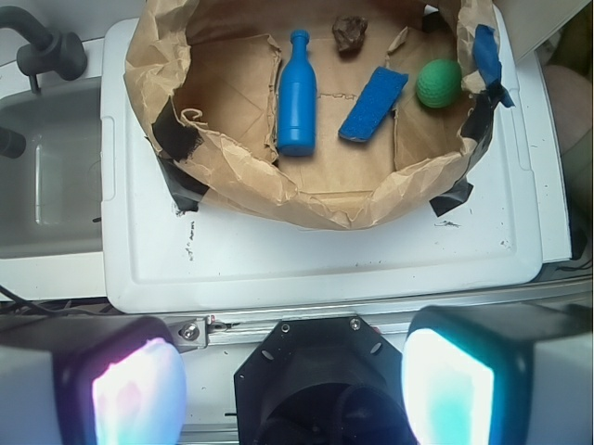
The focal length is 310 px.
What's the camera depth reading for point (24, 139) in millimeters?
The depth is 350 millimetres.
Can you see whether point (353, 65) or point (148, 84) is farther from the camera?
Point (353, 65) is farther.
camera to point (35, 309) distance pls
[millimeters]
I'd estimate 289 millimetres.
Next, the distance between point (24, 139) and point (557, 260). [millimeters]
601 millimetres
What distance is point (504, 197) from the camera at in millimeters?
Point (504, 197) sits about 271 millimetres away.
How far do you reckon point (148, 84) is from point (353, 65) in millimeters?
The distance is about 195 millimetres.
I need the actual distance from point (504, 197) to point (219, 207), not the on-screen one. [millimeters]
Somewhere around 263 millimetres.
